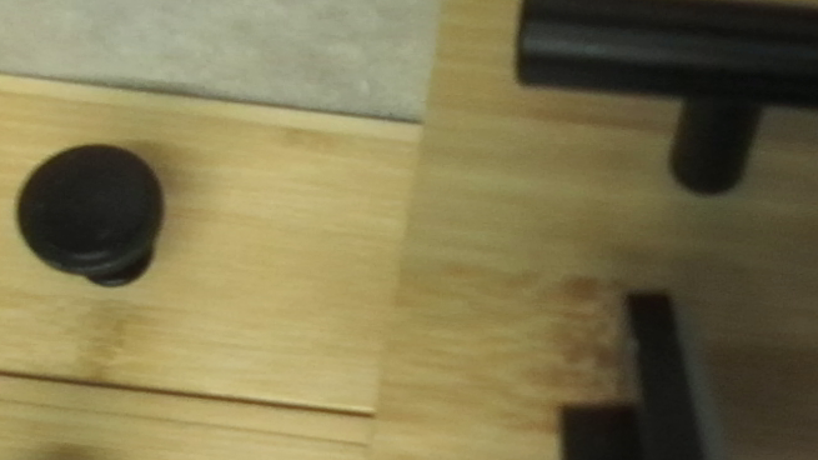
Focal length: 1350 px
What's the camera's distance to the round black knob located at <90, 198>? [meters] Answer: 0.290 meters.
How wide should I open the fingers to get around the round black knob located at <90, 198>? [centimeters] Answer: 3.1 centimeters.
